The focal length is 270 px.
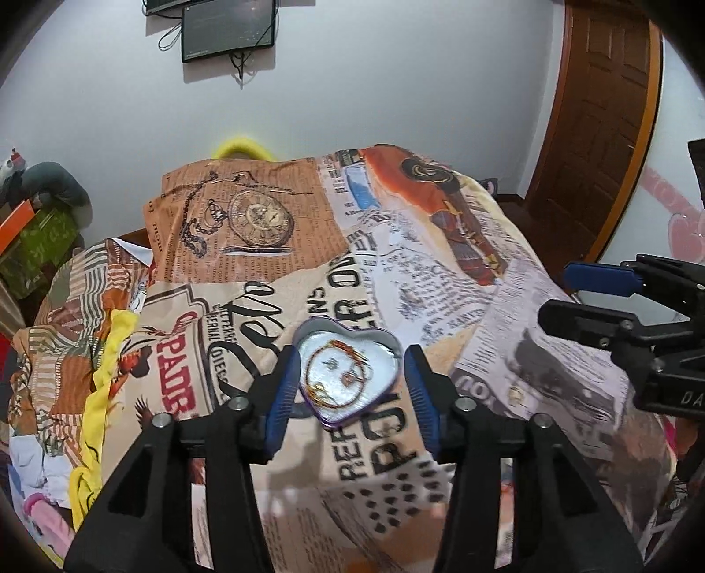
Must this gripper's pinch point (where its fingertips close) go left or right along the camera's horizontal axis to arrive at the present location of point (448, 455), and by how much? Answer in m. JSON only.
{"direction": "right", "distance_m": 0.029}

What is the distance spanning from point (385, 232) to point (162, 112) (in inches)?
47.20

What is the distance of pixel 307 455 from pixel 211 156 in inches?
51.31

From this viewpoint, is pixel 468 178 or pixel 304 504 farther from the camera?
pixel 468 178

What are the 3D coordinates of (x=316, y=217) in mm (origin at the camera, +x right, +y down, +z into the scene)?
(-75, -135, 538)

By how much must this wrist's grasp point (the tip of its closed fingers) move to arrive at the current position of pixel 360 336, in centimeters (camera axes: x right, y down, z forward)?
(0.7, 1.5, 12.7)

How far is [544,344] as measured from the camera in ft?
0.865

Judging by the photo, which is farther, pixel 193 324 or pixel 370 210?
pixel 370 210

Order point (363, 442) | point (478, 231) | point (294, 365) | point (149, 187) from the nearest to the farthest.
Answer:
1. point (294, 365)
2. point (363, 442)
3. point (478, 231)
4. point (149, 187)

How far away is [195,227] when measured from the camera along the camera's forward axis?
398mm

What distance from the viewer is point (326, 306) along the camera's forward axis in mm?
301

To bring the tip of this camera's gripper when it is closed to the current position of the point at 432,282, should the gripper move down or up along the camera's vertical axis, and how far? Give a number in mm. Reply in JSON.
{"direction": "up", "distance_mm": 37}

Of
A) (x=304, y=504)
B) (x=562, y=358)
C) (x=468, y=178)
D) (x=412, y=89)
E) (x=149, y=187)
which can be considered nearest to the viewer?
(x=304, y=504)

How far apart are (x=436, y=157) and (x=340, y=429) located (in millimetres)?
1623

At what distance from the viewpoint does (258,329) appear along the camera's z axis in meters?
0.283

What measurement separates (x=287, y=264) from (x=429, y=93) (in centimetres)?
132.1

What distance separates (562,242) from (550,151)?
0.688m

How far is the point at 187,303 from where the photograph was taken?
36.7 centimetres

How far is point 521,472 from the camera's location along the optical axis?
0.053 metres

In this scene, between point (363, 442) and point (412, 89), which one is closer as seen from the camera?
point (363, 442)

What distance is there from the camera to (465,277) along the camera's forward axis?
0.344 m

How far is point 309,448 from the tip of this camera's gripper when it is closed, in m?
0.132

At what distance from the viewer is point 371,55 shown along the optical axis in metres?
0.940

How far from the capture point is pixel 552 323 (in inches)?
4.08

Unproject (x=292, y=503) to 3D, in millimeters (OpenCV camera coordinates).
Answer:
(-48, 173, 158)

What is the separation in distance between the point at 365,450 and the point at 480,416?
6.65 inches

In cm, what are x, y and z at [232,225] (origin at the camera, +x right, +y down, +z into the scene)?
(-21.1, -10.4, 43.3)
